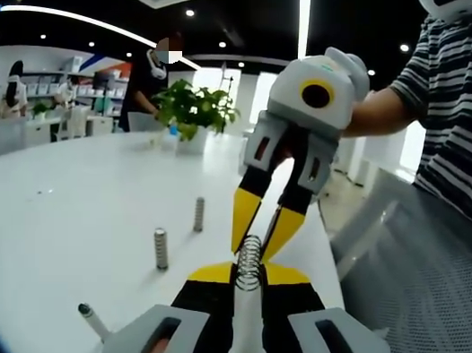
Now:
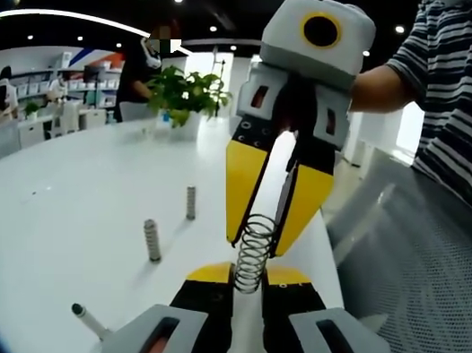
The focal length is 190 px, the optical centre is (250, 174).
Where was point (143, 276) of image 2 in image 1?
[149, 282]
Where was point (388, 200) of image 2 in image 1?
[390, 217]
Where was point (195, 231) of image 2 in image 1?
[202, 243]
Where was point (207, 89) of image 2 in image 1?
[216, 105]
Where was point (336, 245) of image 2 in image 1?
[338, 262]
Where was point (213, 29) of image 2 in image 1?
[222, 44]
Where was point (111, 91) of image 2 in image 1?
[119, 100]
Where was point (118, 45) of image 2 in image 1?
[129, 54]
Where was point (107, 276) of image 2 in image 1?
[112, 280]
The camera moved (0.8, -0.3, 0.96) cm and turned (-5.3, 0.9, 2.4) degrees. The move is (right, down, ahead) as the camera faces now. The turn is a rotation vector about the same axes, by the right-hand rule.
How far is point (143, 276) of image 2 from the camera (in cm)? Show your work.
In image 1: (149, 282)
Lens distortion: too large to triangulate
Depth by eye ≈ 16.5 cm
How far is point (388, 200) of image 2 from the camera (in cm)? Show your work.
In image 1: (390, 217)
Lens distortion: too large to triangulate
Depth by eye ≈ 24.7 cm
